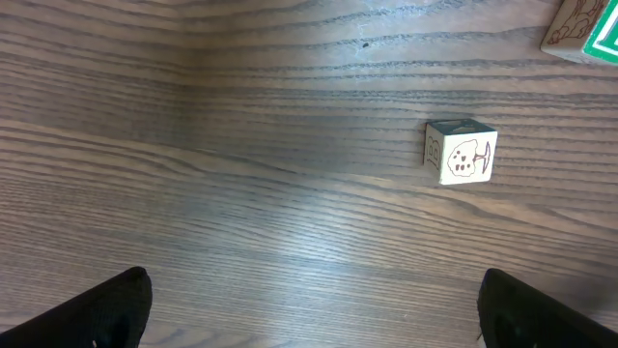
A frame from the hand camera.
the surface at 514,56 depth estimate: 18.5 cm
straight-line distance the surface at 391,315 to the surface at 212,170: 18.9 cm
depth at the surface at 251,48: 17.9 cm
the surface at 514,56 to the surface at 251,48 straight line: 15.5 cm
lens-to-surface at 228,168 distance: 20.8 cm
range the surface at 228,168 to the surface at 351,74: 9.9 cm
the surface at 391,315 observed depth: 26.4 cm
